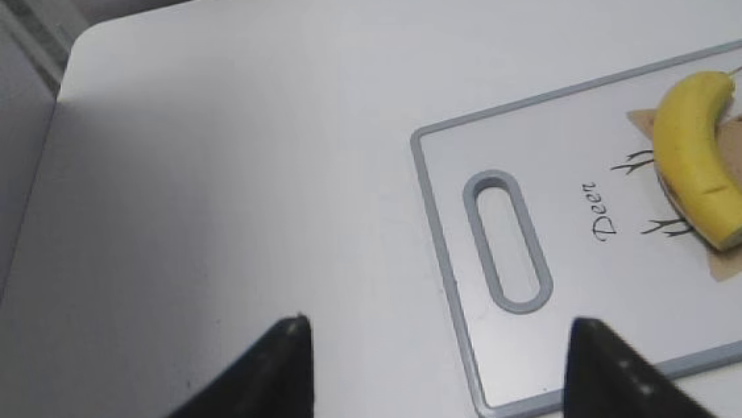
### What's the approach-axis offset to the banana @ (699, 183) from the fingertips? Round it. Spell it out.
Twenty-seven centimetres

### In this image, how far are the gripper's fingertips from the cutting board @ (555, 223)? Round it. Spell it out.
Thirty-two centimetres

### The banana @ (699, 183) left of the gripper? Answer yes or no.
No

